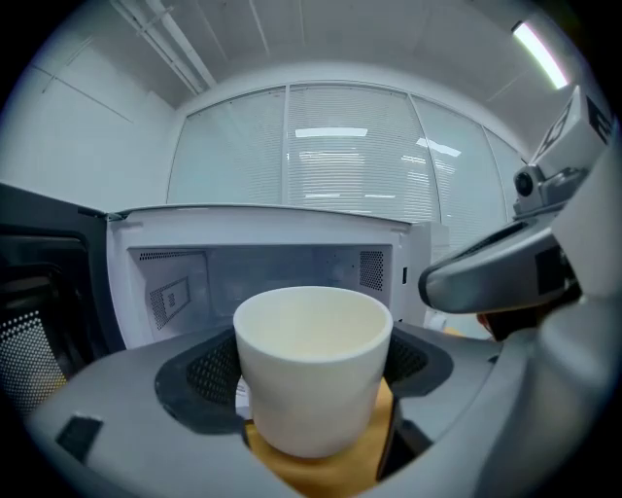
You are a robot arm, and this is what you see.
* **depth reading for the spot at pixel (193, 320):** 253 millimetres
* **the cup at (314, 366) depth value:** 47 millimetres
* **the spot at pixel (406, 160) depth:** 879 millimetres
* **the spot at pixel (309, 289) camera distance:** 120 millimetres
